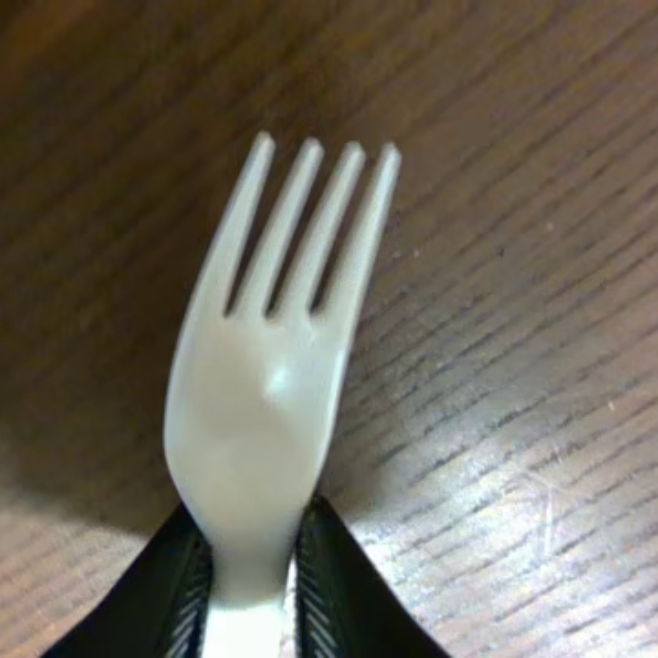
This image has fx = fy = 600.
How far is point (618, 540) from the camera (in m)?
0.096
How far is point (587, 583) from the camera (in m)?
0.100
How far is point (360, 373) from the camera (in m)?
0.088
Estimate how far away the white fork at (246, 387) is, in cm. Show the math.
Physical size ≈ 2.4 cm
Edges: (172, 369), (335, 410)
Size in pixels = √((335 − 172)² + (410 − 369)²) = 168 px
Distance from the camera = focal length × physical size / size in pixels = 600 × 2.4 / 168 = 8.6 cm
